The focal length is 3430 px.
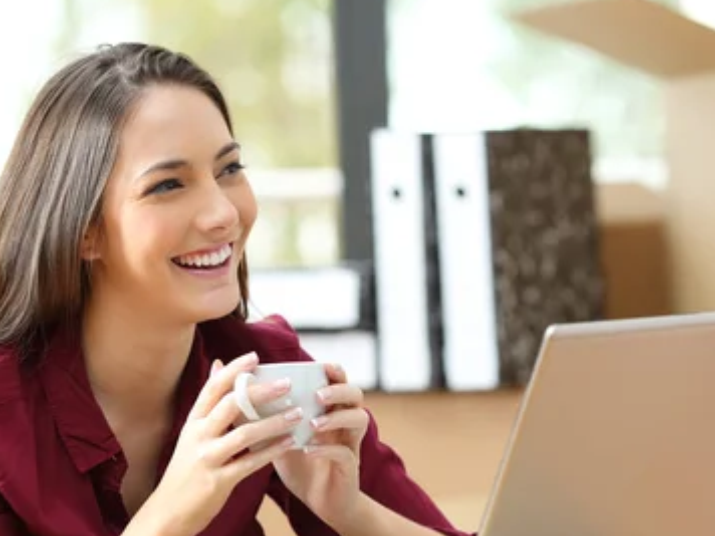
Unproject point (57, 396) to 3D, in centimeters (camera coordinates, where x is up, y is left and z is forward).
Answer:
(-10, 23, 267)

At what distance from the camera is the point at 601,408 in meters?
1.95

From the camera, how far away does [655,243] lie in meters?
4.66

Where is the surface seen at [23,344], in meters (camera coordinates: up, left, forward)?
(-0.06, 0.26, 2.71)

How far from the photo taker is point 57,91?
2.75 meters

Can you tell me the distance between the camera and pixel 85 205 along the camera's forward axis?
2.67 meters

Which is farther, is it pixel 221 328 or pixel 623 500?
pixel 221 328

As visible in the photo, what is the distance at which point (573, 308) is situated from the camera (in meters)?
4.48

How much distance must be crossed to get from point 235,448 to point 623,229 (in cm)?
238

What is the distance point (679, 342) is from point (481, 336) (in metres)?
2.45

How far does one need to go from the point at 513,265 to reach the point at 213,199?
1833mm

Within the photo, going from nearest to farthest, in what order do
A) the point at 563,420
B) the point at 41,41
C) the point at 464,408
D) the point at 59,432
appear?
the point at 563,420, the point at 59,432, the point at 464,408, the point at 41,41

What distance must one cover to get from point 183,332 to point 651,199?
1987 mm

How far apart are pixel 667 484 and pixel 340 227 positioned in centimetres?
323

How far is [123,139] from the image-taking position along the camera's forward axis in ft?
8.75

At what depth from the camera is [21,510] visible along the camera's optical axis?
2.54 metres

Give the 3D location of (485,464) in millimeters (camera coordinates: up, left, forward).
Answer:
(-241, -156, 4198)

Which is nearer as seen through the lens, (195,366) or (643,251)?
(195,366)

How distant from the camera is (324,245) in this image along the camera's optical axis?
7.23 meters

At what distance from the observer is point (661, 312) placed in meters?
4.65

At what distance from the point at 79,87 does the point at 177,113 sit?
0.30 feet

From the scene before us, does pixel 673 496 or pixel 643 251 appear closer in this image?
pixel 673 496

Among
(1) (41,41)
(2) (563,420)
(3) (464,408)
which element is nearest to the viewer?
(2) (563,420)
